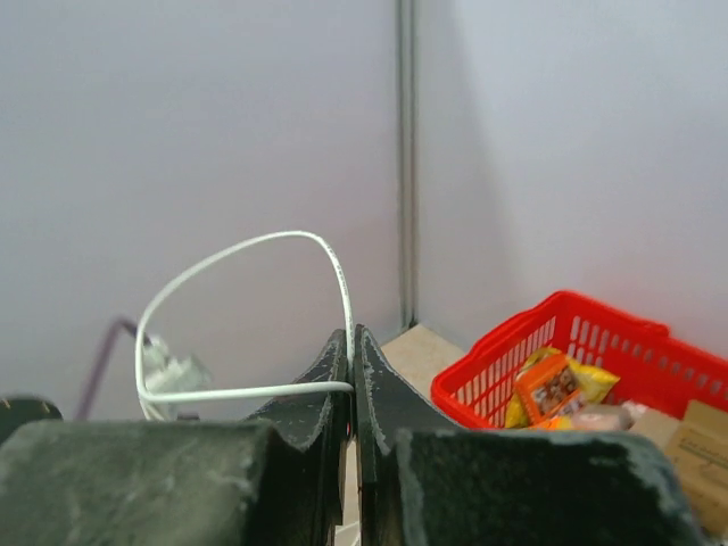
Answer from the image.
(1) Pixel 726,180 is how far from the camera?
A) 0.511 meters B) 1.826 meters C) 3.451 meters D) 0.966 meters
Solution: A
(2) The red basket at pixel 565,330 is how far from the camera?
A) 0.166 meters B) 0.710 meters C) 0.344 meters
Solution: B
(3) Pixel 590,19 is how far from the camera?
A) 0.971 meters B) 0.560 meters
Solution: B
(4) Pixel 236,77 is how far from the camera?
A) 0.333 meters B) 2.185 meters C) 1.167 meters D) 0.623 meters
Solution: D
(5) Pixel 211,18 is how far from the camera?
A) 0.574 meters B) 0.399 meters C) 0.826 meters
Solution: A
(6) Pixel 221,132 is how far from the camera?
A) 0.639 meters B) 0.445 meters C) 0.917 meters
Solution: A
